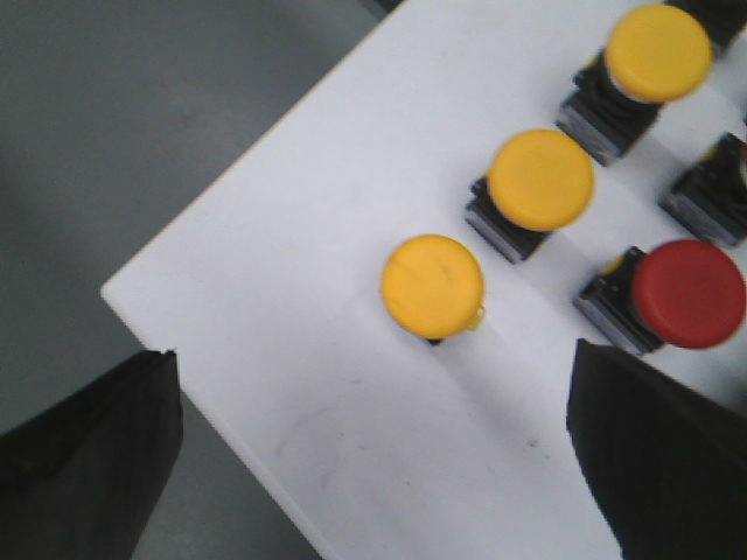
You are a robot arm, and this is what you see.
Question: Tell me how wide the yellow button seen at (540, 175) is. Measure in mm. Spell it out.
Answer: Thirty-seven millimetres.

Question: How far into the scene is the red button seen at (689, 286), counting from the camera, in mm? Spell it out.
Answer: Two hundred two millimetres.

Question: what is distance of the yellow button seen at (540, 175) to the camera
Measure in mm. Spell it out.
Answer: Two hundred eleven millimetres.

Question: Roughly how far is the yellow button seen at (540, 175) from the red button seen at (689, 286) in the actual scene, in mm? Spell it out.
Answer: Sixty-four millimetres.

